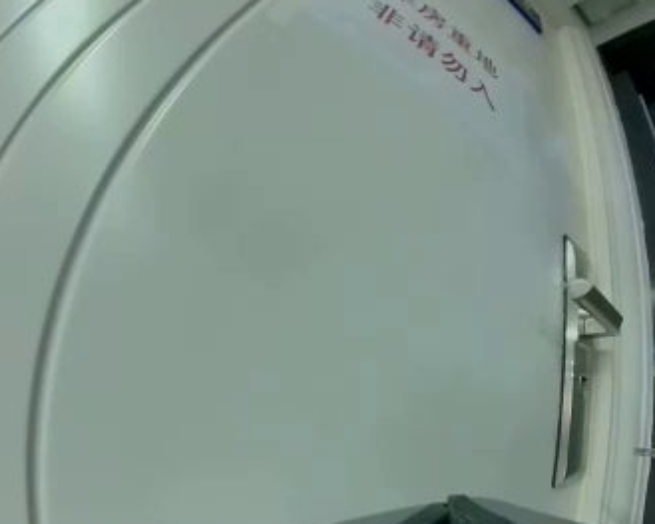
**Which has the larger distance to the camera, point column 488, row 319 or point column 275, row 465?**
point column 488, row 319

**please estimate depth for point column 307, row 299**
18.9 cm

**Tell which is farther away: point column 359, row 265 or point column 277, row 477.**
point column 359, row 265

